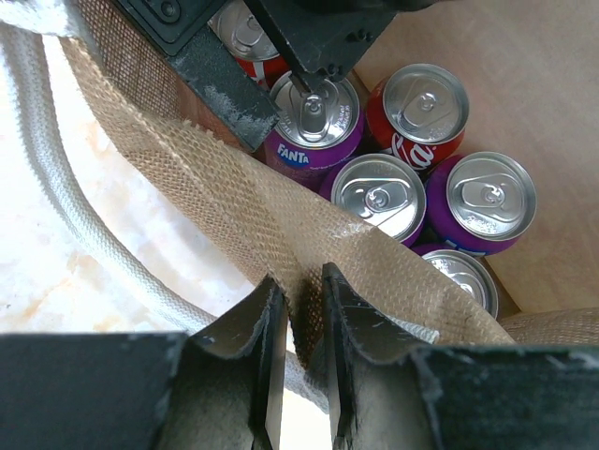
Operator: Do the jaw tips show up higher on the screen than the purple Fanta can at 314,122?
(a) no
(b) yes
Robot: a
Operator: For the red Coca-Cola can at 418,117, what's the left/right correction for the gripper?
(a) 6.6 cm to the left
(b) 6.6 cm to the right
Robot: b
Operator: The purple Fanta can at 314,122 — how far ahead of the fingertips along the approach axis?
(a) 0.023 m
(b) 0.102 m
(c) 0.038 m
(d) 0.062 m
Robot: b
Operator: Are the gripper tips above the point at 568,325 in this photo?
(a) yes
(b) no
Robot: a
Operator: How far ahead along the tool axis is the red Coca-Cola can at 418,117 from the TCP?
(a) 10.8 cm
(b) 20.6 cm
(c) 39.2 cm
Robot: a
